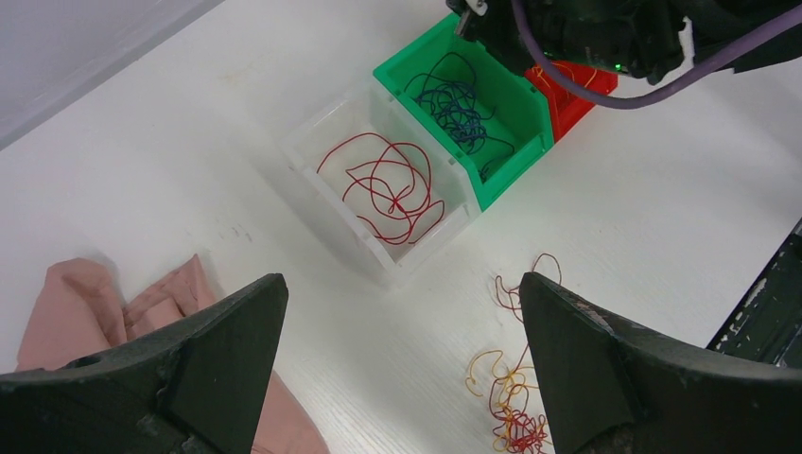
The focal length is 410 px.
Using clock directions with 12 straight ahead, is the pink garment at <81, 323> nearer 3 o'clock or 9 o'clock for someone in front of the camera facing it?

3 o'clock.

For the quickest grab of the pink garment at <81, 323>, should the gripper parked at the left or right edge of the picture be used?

Left.

